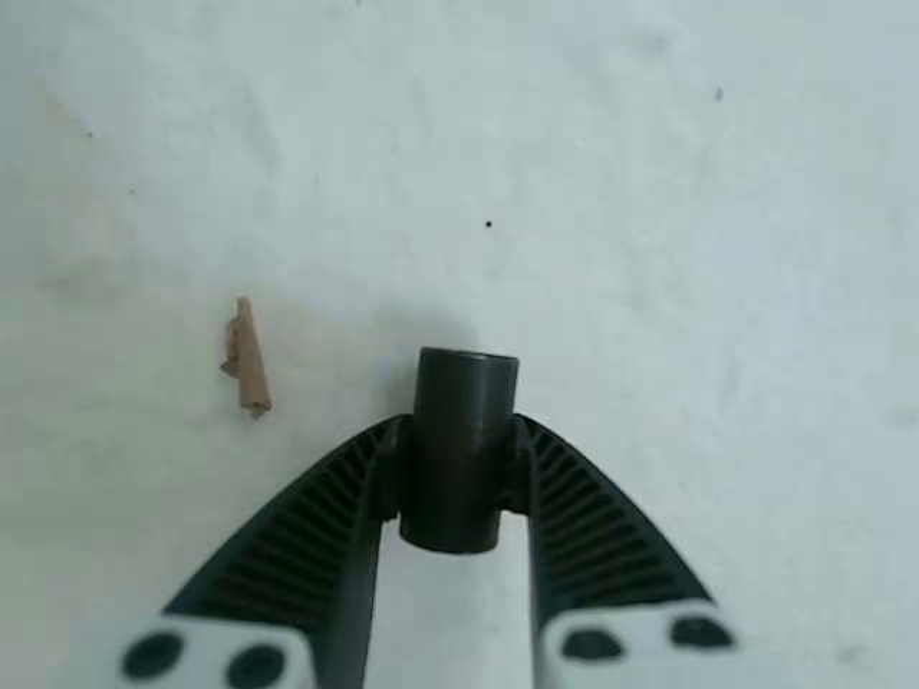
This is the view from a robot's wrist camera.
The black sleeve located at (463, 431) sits 11.4 centimetres from the camera.
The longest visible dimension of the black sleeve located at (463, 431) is 3.6 centimetres.
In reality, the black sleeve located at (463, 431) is 1.8 centimetres wide.
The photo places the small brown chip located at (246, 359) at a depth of 12.1 centimetres.
